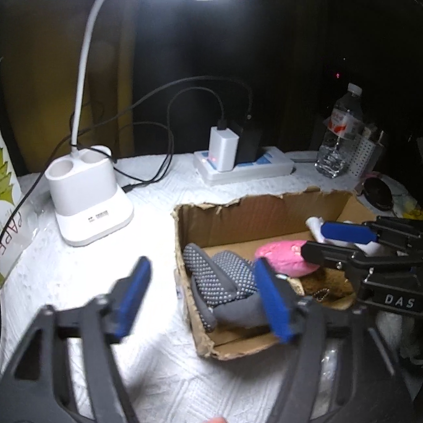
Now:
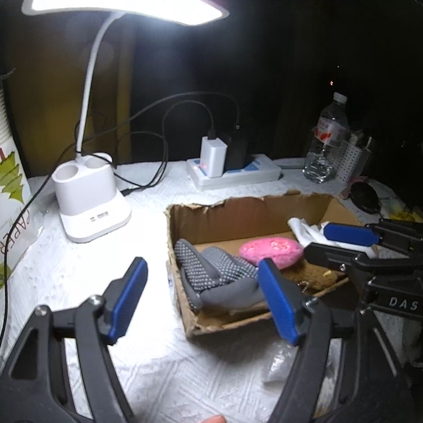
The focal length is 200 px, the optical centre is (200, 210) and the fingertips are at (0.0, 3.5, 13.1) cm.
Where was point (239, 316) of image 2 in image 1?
[257, 330]
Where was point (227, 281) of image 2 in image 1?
[245, 294]
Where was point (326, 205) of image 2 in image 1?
[344, 203]
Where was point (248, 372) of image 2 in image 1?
[264, 388]
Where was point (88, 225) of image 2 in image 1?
[86, 226]
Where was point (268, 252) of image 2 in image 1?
[289, 258]
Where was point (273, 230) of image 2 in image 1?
[290, 230]
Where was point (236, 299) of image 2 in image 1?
[255, 315]
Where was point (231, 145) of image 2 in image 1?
[243, 136]
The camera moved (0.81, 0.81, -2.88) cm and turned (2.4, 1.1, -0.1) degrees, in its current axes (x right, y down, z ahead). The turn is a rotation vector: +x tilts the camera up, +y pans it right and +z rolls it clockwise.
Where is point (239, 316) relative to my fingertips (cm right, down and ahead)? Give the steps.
Same point in image 1: (257, 330)
Lens distortion: too large to triangulate
Estimated depth: about 18.2 cm
Right of the camera: about 4.0 cm
Down from the camera: about 11.0 cm
Offset = (right, down, depth) - fingertips = (4.0, 11.0, 18.2) - (0.0, 3.5, 13.1) = (4.0, 7.5, 5.1) cm
If I closed now, would that point be between the fingertips? no
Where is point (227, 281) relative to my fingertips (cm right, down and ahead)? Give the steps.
Same point in image 1: (245, 294)
Lens distortion: too large to triangulate
Estimated depth: about 16.9 cm
Right of the camera: about 2.4 cm
Down from the camera: about 6.4 cm
Offset = (right, down, depth) - fingertips = (2.4, 6.4, 16.9) - (0.0, 3.5, 13.1) = (2.4, 2.9, 3.8) cm
If I closed now, would that point be between the fingertips? no
